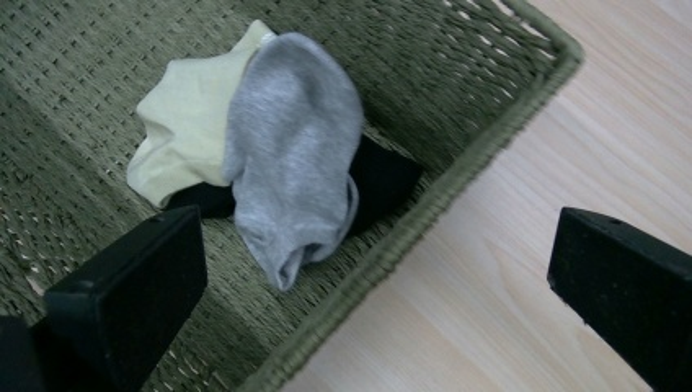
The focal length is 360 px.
> What does the grey sock at (x=294, y=110) measure lengthwise in mm?
roughly 139 mm
> What's the length of the vector from the dark garment at (x=385, y=173) to the green wicker basket at (x=457, y=64) in mm?
roughly 76 mm
> What's the range from the camera to the grey sock at (x=294, y=110) in mm?
roughly 186 mm
